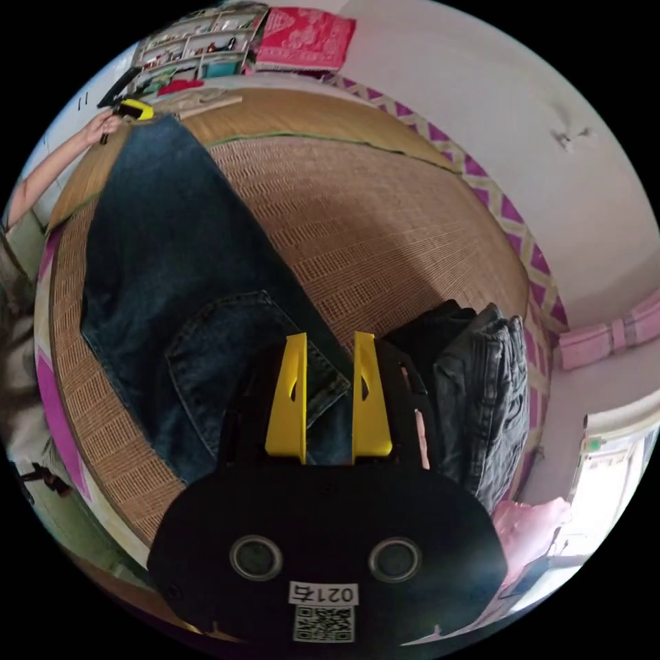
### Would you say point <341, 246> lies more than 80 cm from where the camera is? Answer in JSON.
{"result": false}

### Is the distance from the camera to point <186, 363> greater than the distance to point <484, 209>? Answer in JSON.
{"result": false}

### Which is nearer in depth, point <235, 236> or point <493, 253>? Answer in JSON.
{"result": "point <235, 236>"}

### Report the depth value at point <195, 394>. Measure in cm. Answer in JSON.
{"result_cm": 23.5}

